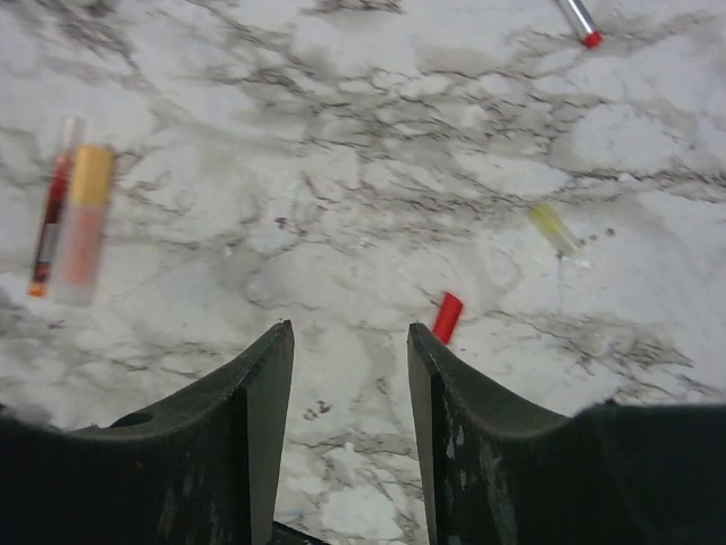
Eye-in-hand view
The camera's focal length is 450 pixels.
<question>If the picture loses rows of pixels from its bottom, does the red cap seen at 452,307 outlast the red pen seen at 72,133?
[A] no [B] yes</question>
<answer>A</answer>
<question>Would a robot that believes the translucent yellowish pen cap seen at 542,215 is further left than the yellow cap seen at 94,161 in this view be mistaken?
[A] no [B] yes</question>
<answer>B</answer>
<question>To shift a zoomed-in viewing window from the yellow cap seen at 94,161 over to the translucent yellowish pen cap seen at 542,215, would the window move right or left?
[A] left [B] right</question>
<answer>B</answer>
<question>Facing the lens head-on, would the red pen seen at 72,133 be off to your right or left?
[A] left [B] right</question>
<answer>B</answer>
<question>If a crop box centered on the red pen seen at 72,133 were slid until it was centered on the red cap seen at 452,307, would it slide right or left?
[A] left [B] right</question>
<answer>B</answer>
